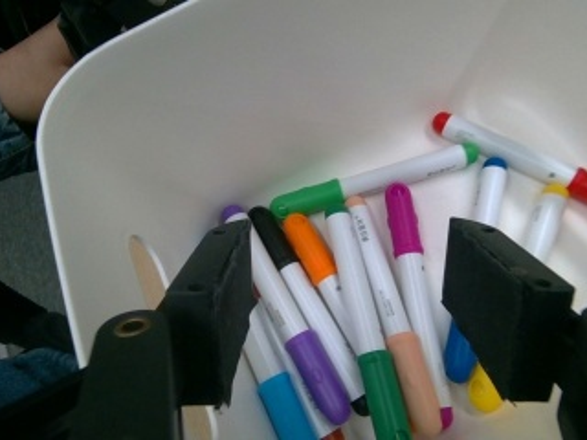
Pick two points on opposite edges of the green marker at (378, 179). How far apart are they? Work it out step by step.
Real size ~ 13.0 cm
Edge pixels: (272, 210), (477, 152)
Size in pixels = sqrt((477 - 272)**2 + (210 - 152)**2) = 213 px
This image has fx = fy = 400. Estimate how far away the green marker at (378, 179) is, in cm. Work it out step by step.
Distance from the camera = focal length * real size / size in pixels = 400 * 13.0 / 213 = 24.4 cm
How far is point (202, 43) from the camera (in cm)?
15.3
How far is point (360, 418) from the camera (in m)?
0.203
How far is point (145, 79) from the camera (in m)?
0.152
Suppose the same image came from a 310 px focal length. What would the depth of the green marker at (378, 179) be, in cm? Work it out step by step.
Distance from the camera = focal length * real size / size in pixels = 310 * 13.0 / 213 = 18.9 cm
